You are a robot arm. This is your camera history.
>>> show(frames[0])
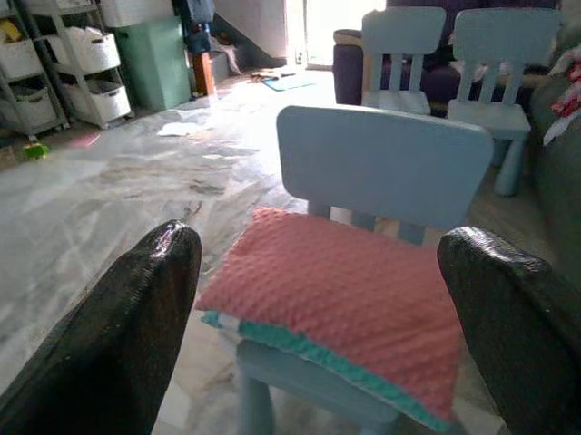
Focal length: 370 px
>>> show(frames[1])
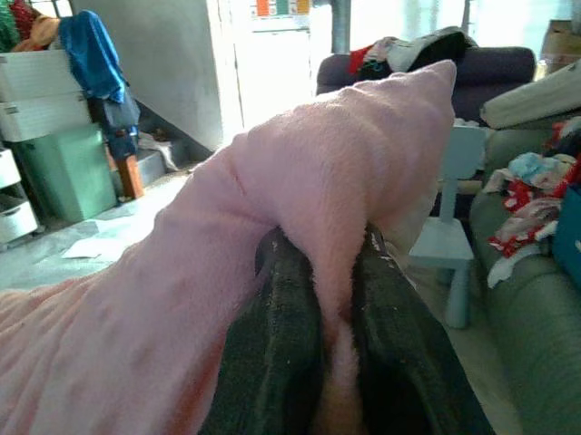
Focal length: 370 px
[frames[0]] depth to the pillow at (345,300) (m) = 0.54
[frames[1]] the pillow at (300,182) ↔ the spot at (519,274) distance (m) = 1.05
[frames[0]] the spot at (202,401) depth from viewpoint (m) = 0.90
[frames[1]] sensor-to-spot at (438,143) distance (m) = 0.14
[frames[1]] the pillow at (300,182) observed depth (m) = 0.08
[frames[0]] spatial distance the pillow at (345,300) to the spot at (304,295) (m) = 0.06
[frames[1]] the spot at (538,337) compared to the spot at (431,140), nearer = spot at (431,140)
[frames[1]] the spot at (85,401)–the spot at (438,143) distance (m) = 0.14
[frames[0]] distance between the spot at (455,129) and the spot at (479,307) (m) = 0.55
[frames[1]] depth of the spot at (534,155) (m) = 1.08
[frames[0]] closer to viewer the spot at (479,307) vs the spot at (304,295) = spot at (479,307)
